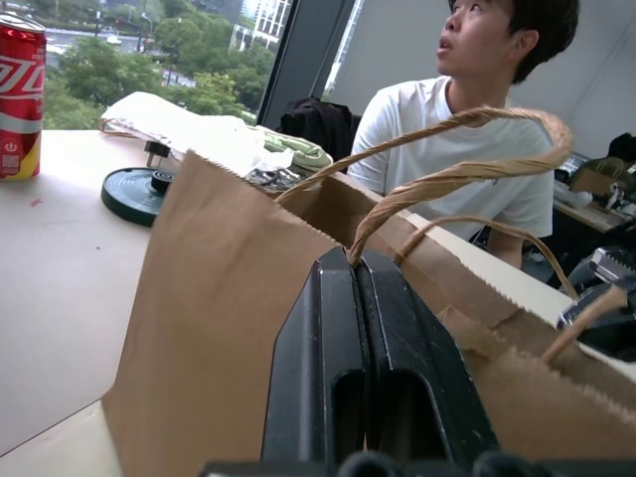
1. Identify the one closer to the camera: the spot at (153, 192) or the spot at (123, 439).
the spot at (123, 439)
2. The spot at (436, 252) is how far from the spot at (123, 439)?
17.4 cm
3. I'd like to know the distance between the spot at (153, 192) and the spot at (227, 293).
33.8 cm
4. What's the straight distance from the spot at (281, 269) over to the spot at (332, 317)?
5.7 cm
5. How far back from the lens is the spot at (495, 204)?
82.8 cm
